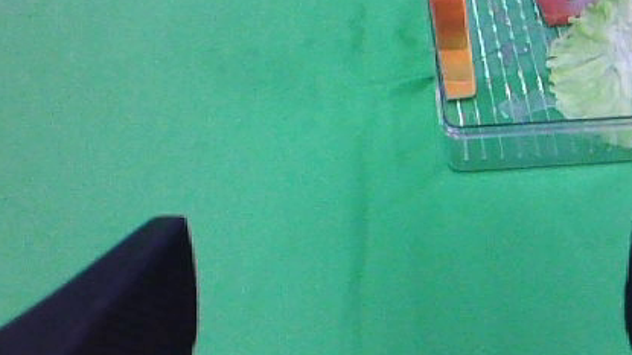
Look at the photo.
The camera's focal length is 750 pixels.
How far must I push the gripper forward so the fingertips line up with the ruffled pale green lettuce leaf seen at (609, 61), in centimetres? Around 35.3 cm.
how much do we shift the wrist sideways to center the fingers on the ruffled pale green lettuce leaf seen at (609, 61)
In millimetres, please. Right 135 mm.
